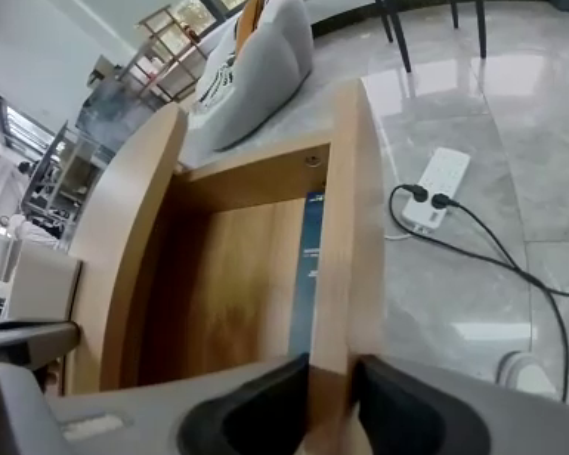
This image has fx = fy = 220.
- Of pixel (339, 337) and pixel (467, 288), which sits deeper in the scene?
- pixel (467, 288)
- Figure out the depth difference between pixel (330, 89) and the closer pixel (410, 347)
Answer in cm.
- roughly 54.3 cm
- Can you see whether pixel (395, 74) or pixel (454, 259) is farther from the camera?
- pixel (395, 74)
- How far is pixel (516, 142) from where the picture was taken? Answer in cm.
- roughly 37.4 cm
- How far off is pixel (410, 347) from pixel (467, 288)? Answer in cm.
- roughly 17.2 cm
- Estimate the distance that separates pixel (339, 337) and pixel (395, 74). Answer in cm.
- roughly 100.5 cm
